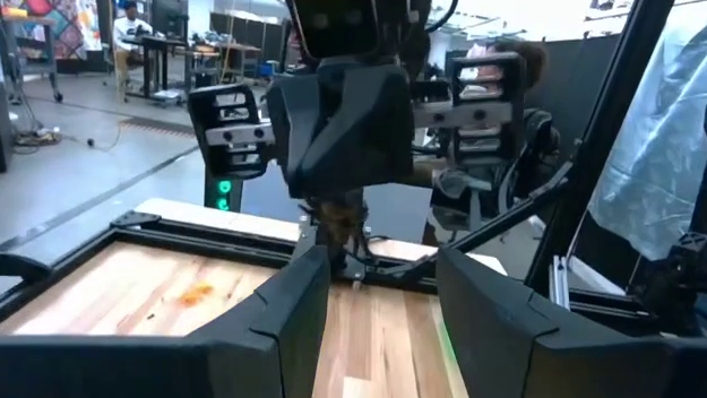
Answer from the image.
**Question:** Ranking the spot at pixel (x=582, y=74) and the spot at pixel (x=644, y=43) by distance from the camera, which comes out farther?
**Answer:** The spot at pixel (x=582, y=74).

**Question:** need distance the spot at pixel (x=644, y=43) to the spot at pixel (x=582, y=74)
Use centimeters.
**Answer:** 309.7 centimeters.

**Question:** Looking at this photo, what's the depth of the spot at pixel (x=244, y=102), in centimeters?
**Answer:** 21.6 centimeters.

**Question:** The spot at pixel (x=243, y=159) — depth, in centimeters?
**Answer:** 23.4 centimeters.

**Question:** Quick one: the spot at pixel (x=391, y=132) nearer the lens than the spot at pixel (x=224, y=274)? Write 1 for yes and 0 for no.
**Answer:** 1

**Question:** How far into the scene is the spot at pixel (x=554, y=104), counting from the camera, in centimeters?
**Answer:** 337.0 centimeters.

